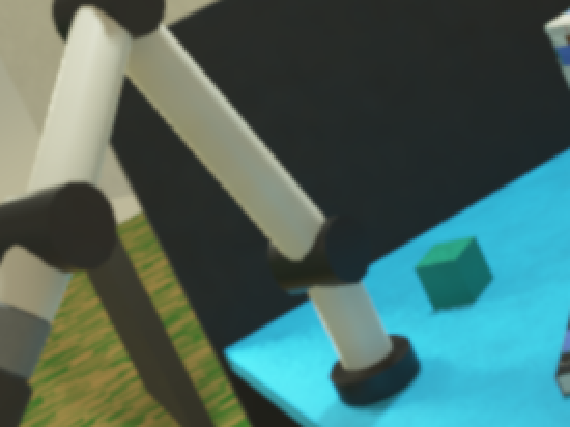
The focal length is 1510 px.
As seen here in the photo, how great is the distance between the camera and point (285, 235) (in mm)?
1570

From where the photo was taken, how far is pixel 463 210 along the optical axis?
2062mm

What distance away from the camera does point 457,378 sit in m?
1.59

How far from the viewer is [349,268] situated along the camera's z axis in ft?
5.21

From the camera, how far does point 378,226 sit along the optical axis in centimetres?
202.5

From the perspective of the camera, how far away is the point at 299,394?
5.690 ft

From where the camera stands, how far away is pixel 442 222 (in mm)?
2054

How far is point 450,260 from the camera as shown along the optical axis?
173.9 cm

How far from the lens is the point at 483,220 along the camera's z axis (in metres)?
1.99
